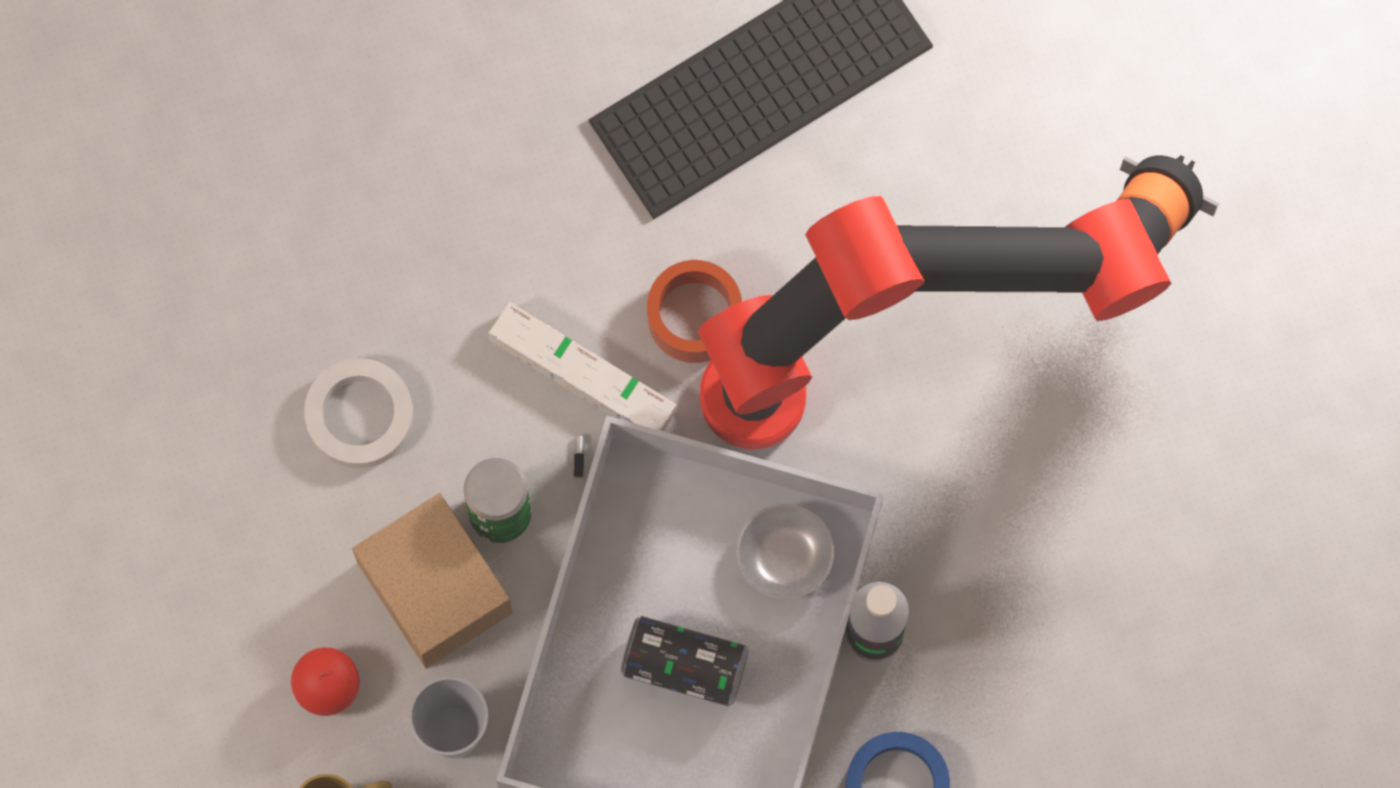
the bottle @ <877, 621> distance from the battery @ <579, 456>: 0.4 metres
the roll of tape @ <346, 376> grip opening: 0.1 metres
